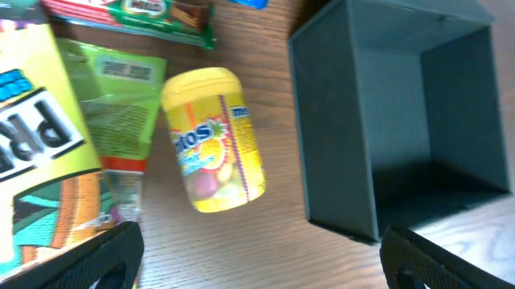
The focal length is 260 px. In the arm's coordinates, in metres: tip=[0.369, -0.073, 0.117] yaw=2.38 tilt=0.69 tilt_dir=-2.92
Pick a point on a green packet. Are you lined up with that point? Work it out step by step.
Green packet: at (117, 79)
Going straight down, the gripper lands at: (204, 207)
Error right in the image ~ -0.058 m
Error up in the image ~ 0.090 m
Image right, in the arm's axes = (cos(yaw), sin(yaw)) = (cos(2.38), sin(2.38)) = (-0.724, 0.690)
Image up, in the arm's axes = (-sin(yaw), cos(yaw)) = (-0.690, -0.724)
Move = error right * image right + error up * image up = -0.058 * (-0.724, 0.690) + 0.090 * (-0.690, -0.724) = (-0.020, -0.105) m
Target = tip + move = (0.369, -0.073) + (-0.020, -0.105) = (0.349, -0.178) m
Length of the move = sqrt((-0.020)**2 + (-0.105)**2) = 0.107 m
Lined up (within 0.02 m)? 0.107 >= 0.02, so no
